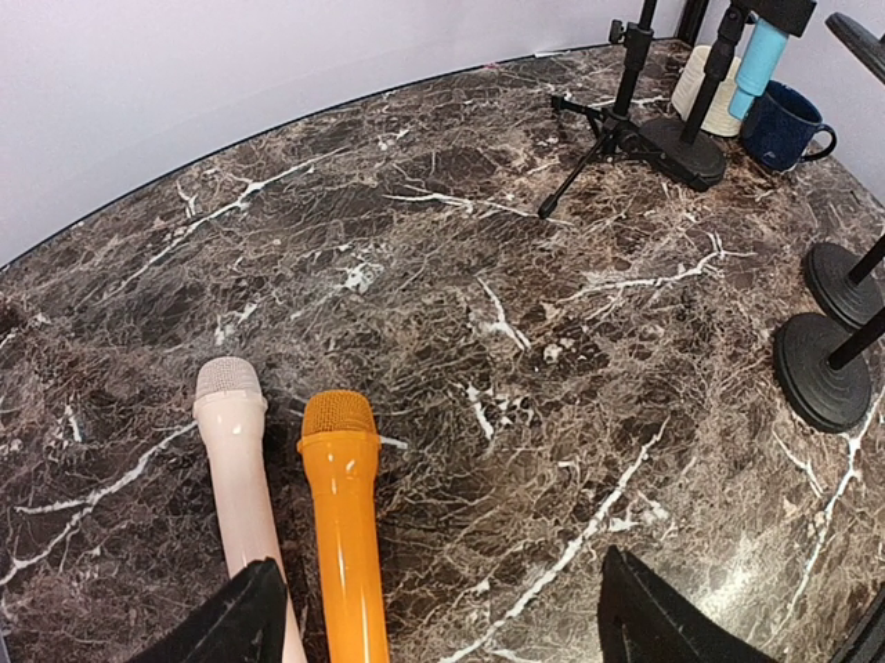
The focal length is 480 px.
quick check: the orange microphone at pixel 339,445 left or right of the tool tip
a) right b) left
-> b) left
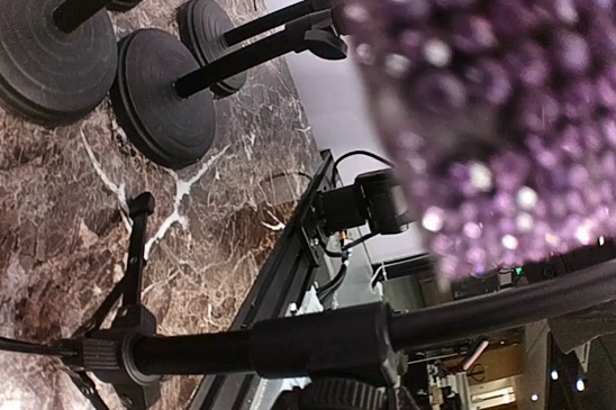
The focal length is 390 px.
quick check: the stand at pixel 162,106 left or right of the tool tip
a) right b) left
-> b) left
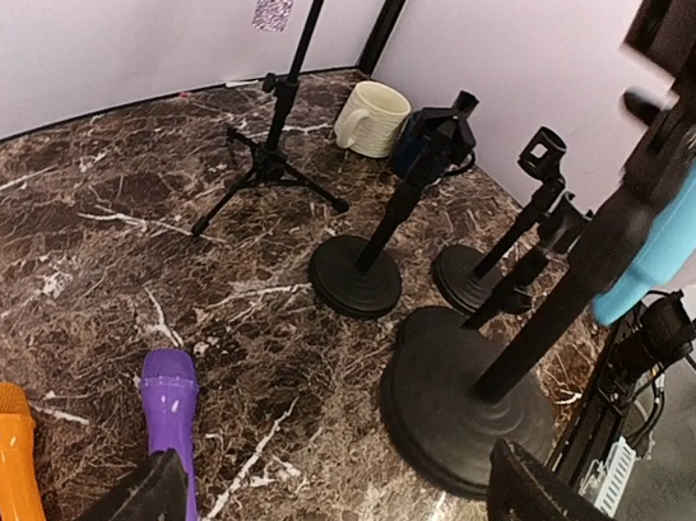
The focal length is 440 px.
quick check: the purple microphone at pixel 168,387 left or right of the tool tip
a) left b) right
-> a) left
